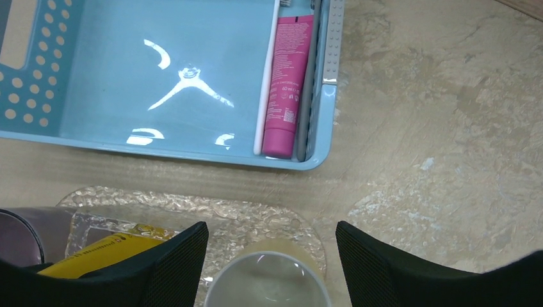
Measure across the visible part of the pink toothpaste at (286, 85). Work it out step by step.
Actual size ≈ 3.0 cm
Endpoints: (271, 83), (301, 87)
Size in pixels = sqrt((301 - 271)^2 + (87 - 83)^2) = 30 px
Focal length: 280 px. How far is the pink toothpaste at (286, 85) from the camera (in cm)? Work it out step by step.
Depth = focal length * actual size / size in pixels = 280 * 3.0 / 30 = 28.0 cm
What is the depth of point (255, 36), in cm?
29.7
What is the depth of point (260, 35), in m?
0.297
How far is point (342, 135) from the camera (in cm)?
28.2
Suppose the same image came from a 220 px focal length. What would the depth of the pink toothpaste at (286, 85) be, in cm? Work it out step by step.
Depth = focal length * actual size / size in pixels = 220 * 3.0 / 30 = 22.0 cm
